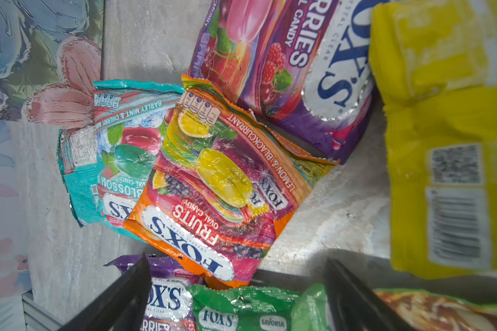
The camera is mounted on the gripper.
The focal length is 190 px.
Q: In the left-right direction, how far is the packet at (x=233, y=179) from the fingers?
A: 0.3 centimetres left.
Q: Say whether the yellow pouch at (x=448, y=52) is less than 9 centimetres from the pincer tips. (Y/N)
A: N.
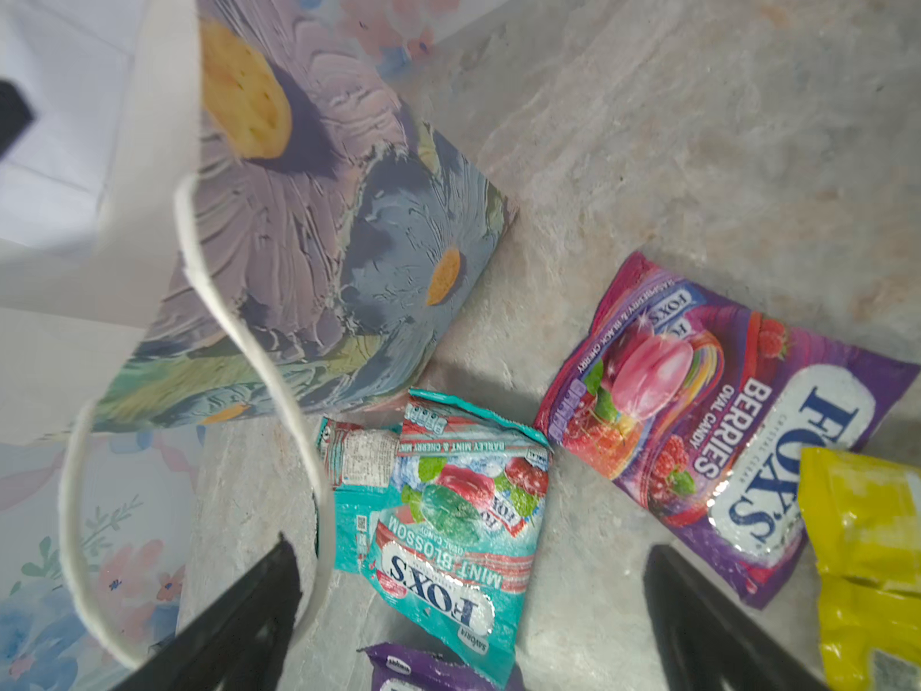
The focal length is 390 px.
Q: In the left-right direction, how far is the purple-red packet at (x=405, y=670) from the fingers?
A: 5.1 centimetres left.
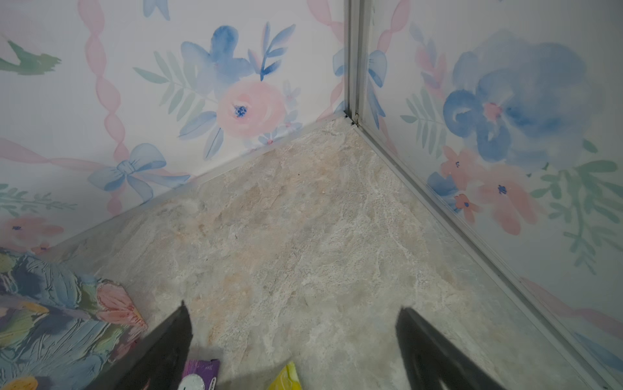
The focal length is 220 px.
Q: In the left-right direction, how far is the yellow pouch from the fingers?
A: 0.8 centimetres left.
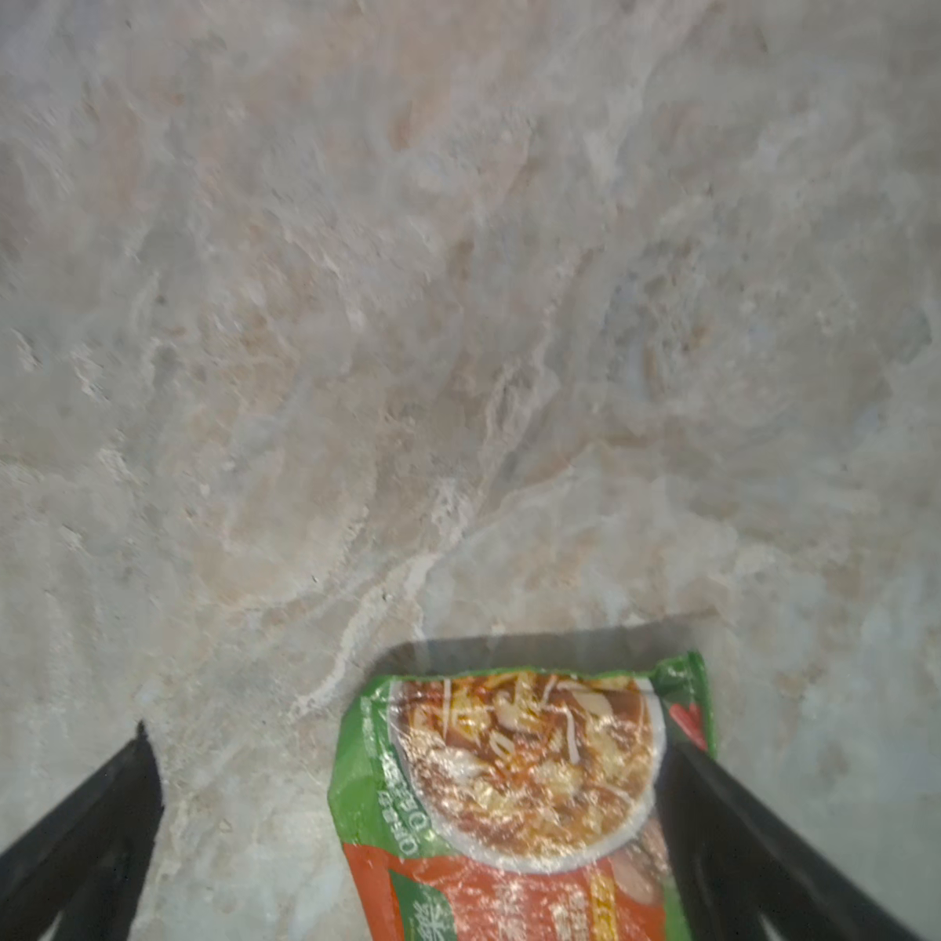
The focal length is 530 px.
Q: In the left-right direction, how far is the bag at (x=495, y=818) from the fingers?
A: 3.4 centimetres right.
